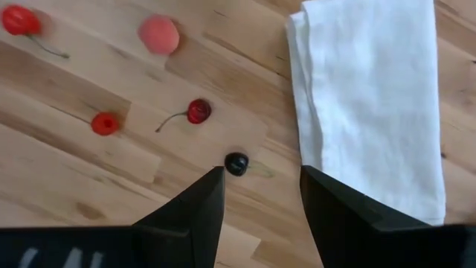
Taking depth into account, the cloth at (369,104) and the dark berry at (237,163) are 13.3 cm apart.
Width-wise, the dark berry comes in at 2.3 cm.
